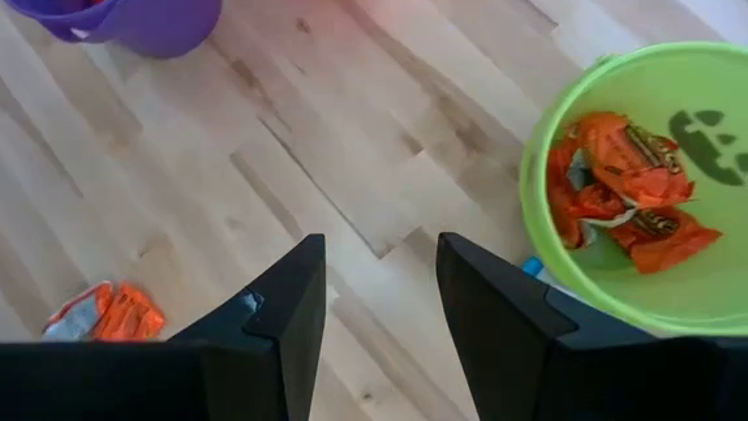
Prompt: How far is the green cup seen at (719, 95) laterally from where the fingertips are? I need it in centimeters. A rough figure will do. Leave out the unit. Use signs: + is right.
Response: 20

Prompt: Question for the scene: gripper goes 8 cm ahead in its facing direction — is the green cup seen at (719, 95) still beyond it?
Response: yes

Prompt: Give the up/down error between the gripper's forward axis and the green cup seen at (719, 95), measured in the wrist camera view. I need it in centimeters. A rough figure will do. Leave out the unit. Use signs: + is down.
Response: -2

